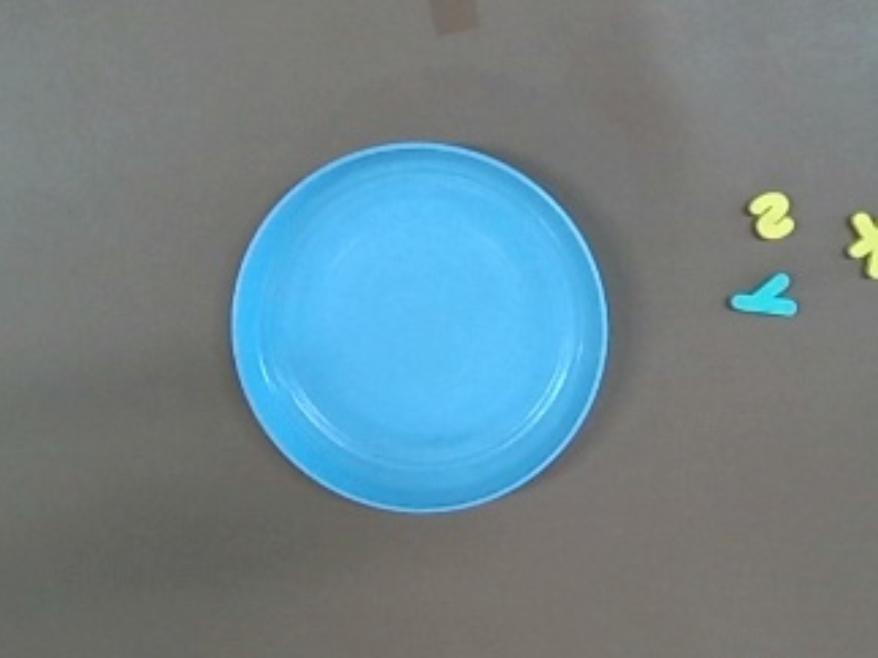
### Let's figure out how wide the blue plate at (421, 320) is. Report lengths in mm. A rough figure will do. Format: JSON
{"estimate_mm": 197}

